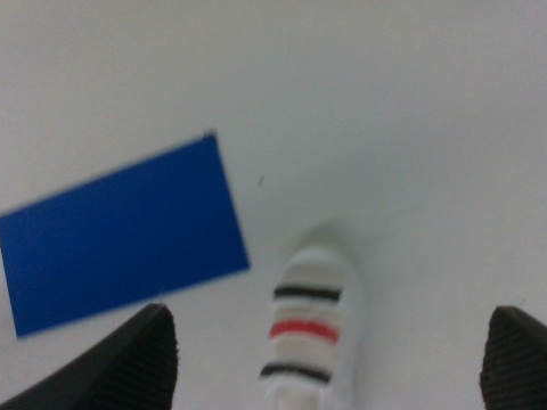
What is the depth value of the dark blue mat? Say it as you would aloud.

thirty-seven centimetres

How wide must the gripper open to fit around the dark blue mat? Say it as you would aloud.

ten centimetres

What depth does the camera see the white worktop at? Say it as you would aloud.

twenty-nine centimetres

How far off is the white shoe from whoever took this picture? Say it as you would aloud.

twenty-eight centimetres

